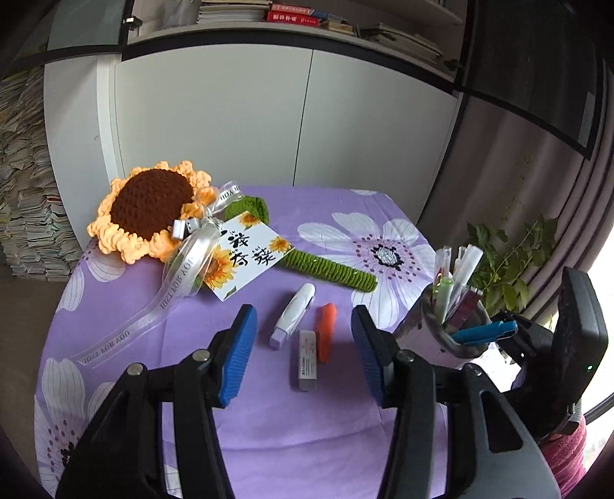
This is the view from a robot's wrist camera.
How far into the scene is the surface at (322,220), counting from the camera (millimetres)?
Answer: It's 384 mm away.
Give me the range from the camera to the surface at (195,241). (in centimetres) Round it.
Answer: 22 cm from the camera.
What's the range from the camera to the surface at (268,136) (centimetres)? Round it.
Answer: Somewhere near 56 cm.
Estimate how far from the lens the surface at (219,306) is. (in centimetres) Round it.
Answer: The surface at (219,306) sits about 23 cm away.
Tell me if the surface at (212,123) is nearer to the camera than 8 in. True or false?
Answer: False
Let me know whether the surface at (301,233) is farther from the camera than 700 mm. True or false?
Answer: False
